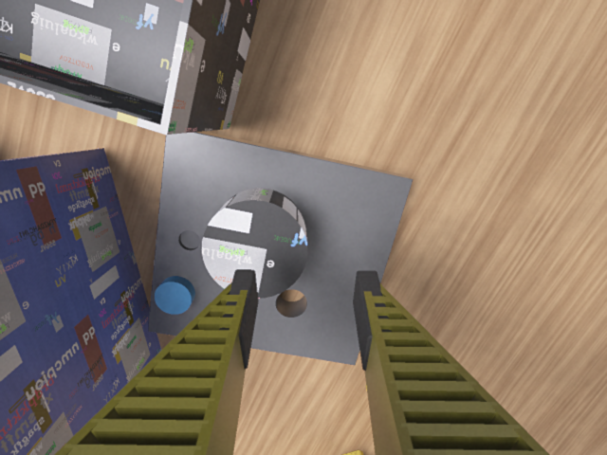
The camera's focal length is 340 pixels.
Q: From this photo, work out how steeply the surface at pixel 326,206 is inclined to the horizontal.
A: roughly 0°
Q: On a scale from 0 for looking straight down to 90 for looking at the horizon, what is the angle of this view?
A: roughly 17°
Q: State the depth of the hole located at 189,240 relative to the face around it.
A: roughly 0.004 m
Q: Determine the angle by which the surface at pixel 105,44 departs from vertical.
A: roughly 90°
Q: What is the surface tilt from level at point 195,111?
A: roughly 90°
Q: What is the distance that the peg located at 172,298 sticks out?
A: roughly 0.008 m
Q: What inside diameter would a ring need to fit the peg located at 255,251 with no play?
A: roughly 0.054 m
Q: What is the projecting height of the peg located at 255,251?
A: roughly 0.032 m
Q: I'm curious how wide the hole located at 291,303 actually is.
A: roughly 0.021 m
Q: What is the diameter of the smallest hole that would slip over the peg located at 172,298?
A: roughly 0.022 m
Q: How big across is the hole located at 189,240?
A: roughly 0.013 m
